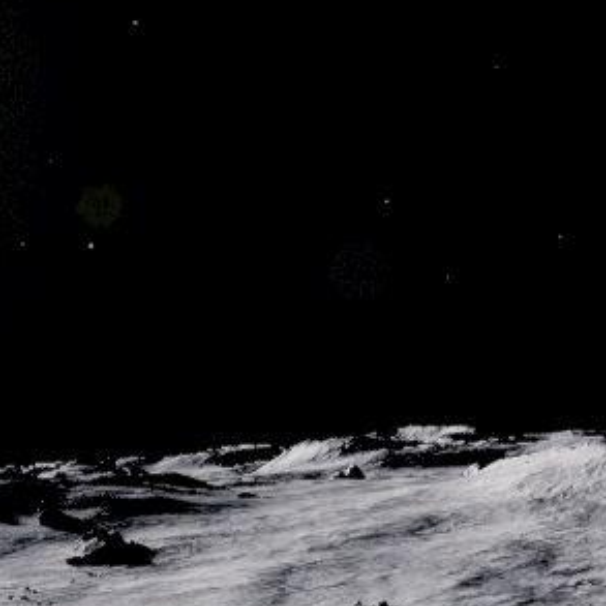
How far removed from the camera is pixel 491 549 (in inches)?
2200

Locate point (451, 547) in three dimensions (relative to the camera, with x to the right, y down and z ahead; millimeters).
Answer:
(11160, 19361, 58365)

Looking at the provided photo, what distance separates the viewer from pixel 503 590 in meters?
41.0

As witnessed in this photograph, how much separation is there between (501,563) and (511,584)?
7.06 m

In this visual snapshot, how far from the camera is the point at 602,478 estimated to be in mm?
87248

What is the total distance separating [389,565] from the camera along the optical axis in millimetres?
51488

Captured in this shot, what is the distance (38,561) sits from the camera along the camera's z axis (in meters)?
66.6

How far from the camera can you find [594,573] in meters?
44.2

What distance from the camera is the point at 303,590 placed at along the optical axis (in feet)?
145

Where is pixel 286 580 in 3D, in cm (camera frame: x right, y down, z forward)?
(-181, 1885, 4825)

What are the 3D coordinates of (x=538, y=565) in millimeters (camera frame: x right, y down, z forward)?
(14525, 16685, 47775)

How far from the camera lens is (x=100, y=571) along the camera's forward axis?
58.8 m

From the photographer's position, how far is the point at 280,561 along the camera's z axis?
56953 millimetres
